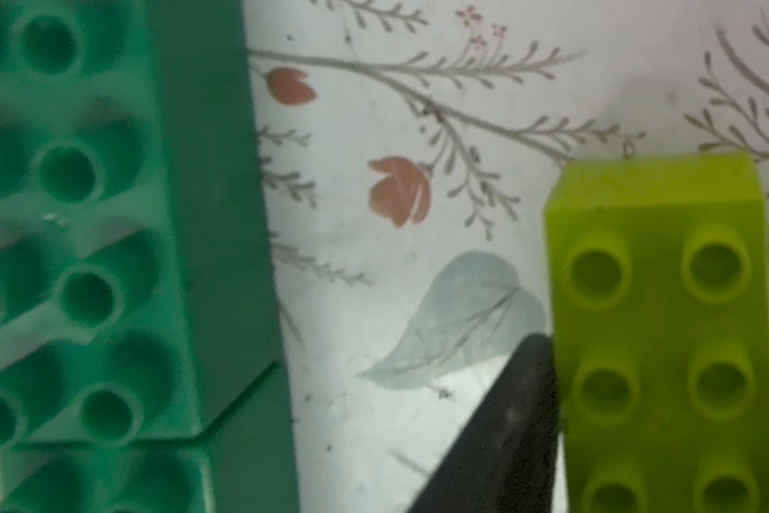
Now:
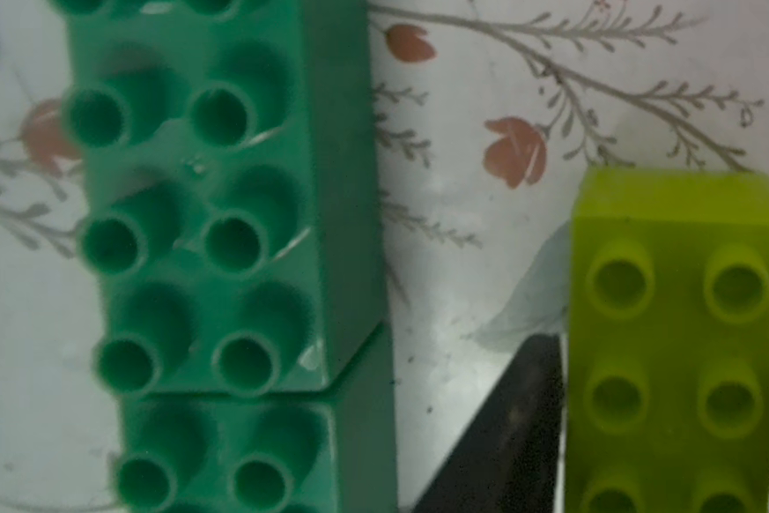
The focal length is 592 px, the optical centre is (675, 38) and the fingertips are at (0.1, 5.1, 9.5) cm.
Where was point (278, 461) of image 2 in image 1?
[144, 510]
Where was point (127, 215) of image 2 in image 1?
out of view
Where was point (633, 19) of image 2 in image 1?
[510, 56]
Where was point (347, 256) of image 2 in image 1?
[223, 301]
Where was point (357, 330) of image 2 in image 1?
[241, 373]
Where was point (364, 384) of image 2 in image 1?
[249, 427]
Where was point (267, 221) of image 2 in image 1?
[122, 274]
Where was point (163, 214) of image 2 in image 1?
[26, 269]
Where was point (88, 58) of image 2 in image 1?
out of view
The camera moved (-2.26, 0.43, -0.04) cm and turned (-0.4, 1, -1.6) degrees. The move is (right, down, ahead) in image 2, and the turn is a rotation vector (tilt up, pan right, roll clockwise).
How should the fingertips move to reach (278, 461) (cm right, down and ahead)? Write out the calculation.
Same point in image 1: (144, 510)
Lens distortion: small
Without the rotation = (144, 510) rotated by (0.4, -1, 1.6) degrees = (115, 496)
Disparity in x = 115 - 278 = -163 px
Pixels from centre = 115 - 675 = -560 px
Depth = (focal length * move right - pixels from centre * move ahead) / disparity = (592 * (-2.26) - (-560) * (-0.04)) / (-163) = (-1337.92 - 22.4) / (-163) = -1360.32 / (-163) = 8.3 cm
Right of the camera: about -5.6 cm
Down from the camera: about 5.6 cm
Offset = (right, down, depth) - fingertips = (-5.6, 5.6, 8.3) - (0.1, 5.1, 9.5) = (-5.7, 0.5, -1.2) cm
Between the fingers? no
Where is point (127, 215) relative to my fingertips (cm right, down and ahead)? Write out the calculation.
Same point in image 1: out of view, so can't triangulate
Depth: about 8.0 cm
Right of the camera: about -7.4 cm
Down from the camera: about 2.2 cm
Offset = (right, down, depth) - fingertips = (-7.4, 2.2, 8.0) - (0.1, 5.1, 9.5) = (-7.5, -2.9, -1.5) cm
Between the fingers? no
